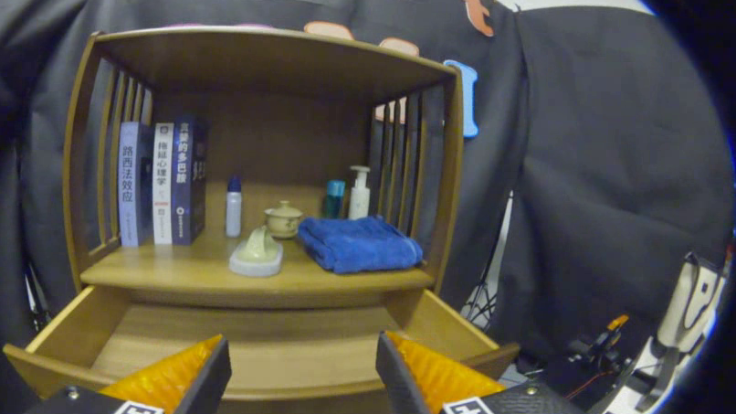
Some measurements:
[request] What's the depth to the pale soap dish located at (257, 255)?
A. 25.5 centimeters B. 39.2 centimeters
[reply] B
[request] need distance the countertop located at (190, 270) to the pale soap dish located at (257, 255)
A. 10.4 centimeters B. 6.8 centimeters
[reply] A
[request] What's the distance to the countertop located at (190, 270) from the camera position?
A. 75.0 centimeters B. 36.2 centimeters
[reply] B
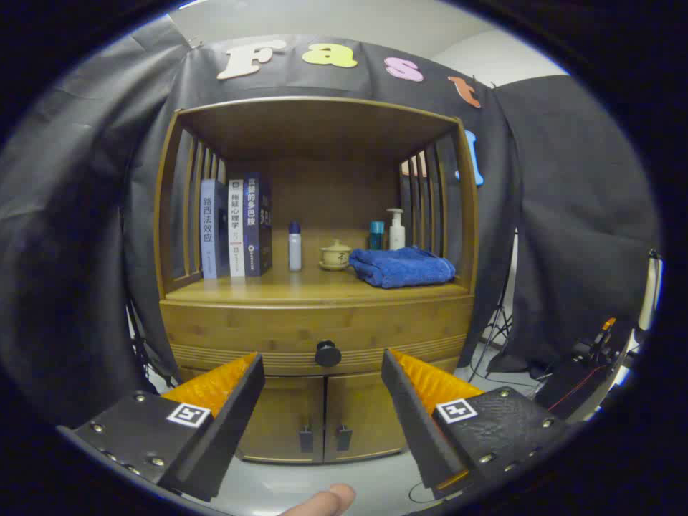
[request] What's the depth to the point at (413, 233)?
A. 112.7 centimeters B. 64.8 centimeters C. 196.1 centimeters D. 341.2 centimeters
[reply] B
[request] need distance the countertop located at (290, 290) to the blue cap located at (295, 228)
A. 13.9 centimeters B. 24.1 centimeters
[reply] B
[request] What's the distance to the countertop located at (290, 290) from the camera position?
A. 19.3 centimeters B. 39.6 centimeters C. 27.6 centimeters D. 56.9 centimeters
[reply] B
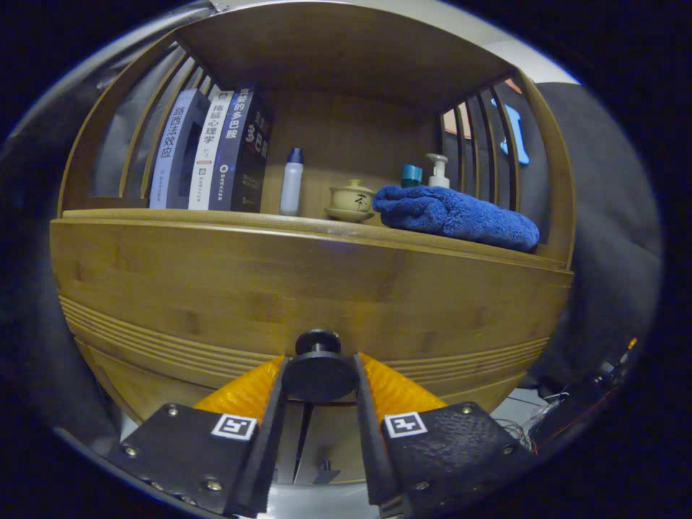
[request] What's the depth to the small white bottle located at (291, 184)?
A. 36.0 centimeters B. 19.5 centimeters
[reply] A
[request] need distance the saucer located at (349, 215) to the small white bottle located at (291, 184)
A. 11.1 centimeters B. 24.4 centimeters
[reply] A
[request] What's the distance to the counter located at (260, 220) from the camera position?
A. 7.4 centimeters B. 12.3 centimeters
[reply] B
